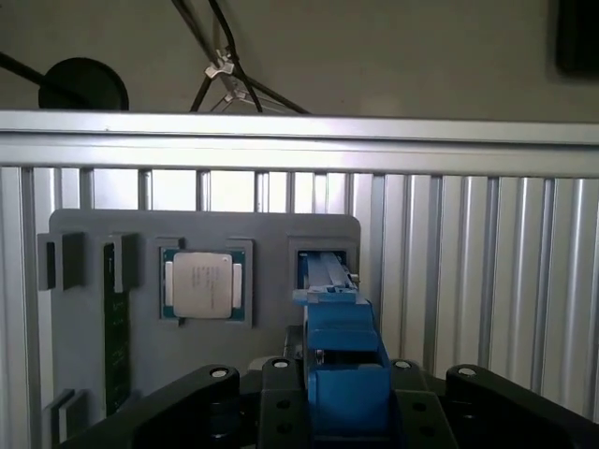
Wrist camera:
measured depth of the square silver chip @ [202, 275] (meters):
0.232
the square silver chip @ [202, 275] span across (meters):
0.038
